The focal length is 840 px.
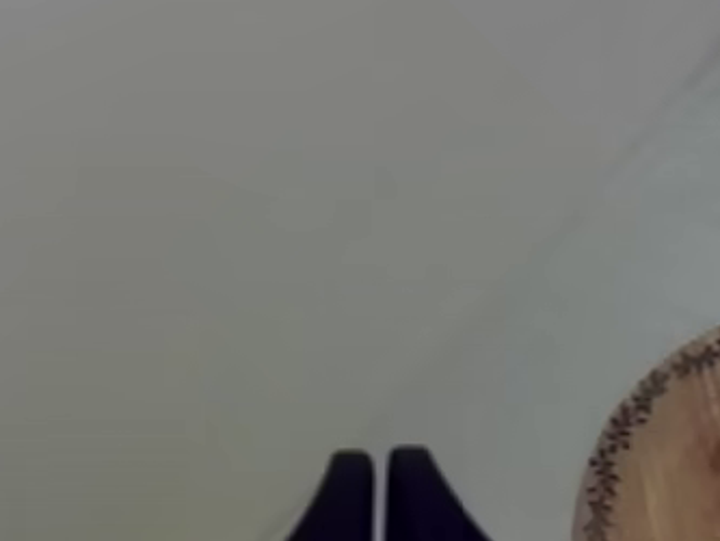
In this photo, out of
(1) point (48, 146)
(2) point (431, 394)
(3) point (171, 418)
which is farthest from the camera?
(2) point (431, 394)

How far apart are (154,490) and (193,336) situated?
0.429 feet

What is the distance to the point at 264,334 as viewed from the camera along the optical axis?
63.2 centimetres

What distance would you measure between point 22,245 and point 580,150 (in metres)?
0.486

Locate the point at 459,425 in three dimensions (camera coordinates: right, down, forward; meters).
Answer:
(0.087, 0.136, 0.726)

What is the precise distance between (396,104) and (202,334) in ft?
0.746

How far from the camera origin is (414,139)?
65.0 centimetres

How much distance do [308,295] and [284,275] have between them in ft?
0.097

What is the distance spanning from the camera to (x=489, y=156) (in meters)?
0.696

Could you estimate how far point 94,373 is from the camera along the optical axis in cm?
57.9

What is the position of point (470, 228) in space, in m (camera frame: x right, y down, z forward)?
(0.094, -0.036, 0.708)

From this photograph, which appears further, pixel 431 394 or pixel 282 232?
pixel 431 394

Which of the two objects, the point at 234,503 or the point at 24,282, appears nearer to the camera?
the point at 24,282

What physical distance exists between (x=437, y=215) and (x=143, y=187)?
24.6 cm

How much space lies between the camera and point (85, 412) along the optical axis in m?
0.580

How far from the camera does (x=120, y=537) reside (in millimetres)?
619

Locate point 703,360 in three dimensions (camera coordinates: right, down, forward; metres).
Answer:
(0.276, 0.073, 0.632)

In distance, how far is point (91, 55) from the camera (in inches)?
20.45

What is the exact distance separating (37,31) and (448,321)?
41.5 centimetres

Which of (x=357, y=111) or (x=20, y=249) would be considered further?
(x=357, y=111)

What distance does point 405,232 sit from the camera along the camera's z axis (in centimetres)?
67.4

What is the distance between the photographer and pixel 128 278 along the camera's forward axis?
22.63 inches

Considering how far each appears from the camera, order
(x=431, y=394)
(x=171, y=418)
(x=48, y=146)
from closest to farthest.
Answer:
(x=48, y=146) < (x=171, y=418) < (x=431, y=394)
